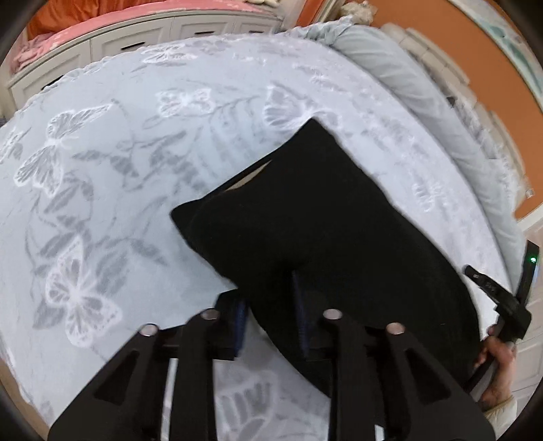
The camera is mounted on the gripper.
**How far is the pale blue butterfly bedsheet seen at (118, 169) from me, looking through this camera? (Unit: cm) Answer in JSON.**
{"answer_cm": 13.5}

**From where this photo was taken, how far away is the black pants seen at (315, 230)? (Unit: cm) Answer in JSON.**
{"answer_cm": 14.6}

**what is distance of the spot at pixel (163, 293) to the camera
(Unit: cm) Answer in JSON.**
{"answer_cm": 11.2}

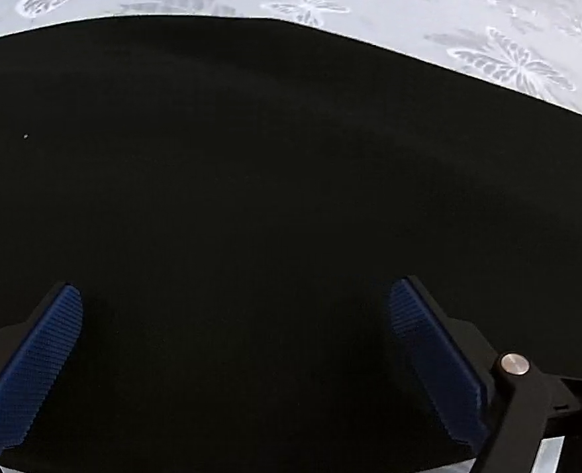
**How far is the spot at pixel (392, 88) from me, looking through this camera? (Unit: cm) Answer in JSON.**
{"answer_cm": 19.5}

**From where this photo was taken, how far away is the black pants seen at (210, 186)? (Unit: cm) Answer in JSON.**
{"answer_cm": 14.5}

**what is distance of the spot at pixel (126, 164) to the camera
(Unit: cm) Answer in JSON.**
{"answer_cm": 14.5}

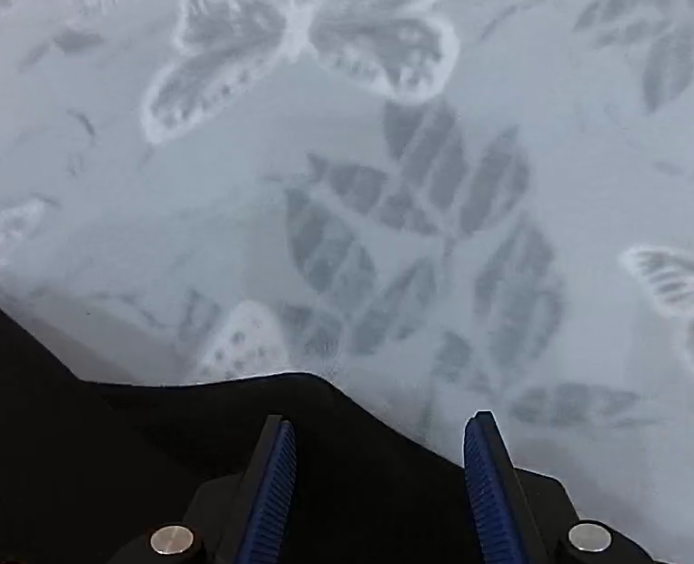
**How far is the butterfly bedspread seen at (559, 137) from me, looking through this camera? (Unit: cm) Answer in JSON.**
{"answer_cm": 18.0}

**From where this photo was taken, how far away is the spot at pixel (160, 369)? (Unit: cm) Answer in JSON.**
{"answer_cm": 16.5}

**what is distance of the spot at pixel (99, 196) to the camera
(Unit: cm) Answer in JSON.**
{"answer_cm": 20.8}

